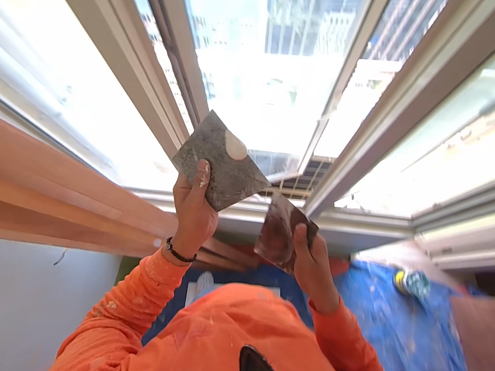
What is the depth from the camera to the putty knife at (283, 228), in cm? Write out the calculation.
Opposite edges: (298, 208), (266, 261)
Real size across the view ≈ 10.9 cm
Size in the image = √((298 - 266)² + (261 - 208)²) = 62 px
Focal length ≈ 220 px
Depth = focal length × real size / size in the image = 220 × 10.9 / 62 = 38.7 cm
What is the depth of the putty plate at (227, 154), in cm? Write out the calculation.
Opposite edges: (203, 118), (266, 188)
Real size across the view ≈ 14.7 cm
Size in the image = √((266 - 203)² + (188 - 118)²) = 94 px
Depth = focal length × real size / size in the image = 220 × 14.7 / 94 = 34.4 cm
